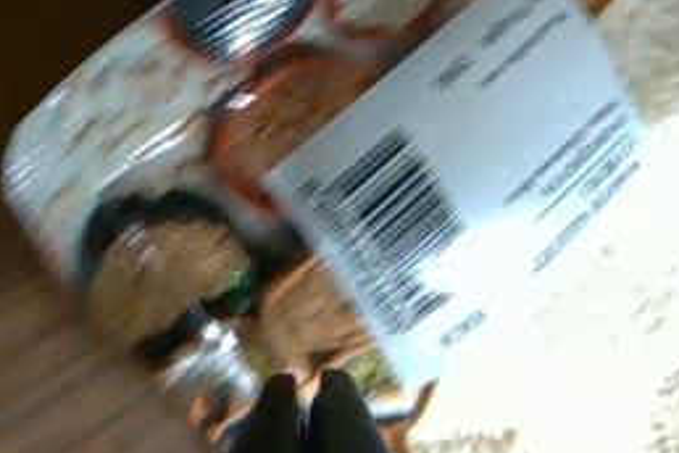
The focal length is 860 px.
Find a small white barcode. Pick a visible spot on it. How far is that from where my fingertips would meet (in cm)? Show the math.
Where the fingertips would meet: at (309, 416), depth ≈ 9.5 cm
Small white barcode: at (385, 209), depth ≈ 10.7 cm
Ahead = object depth - fingertip depth = 10.7 - 9.5 = 1.2 cm
Right of the fingertips ≈ 0.9 cm
Down from the fingertips ≈ -2.2 cm
Straight-line distance = sqrt(ahead^2 + right^2 + down^2) = sqrt(1.2^2 + 0.9^2 + (-2.2)^2) = 2.7 cm
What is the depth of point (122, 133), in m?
0.10
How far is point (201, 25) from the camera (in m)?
0.10
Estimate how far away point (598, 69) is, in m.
0.12
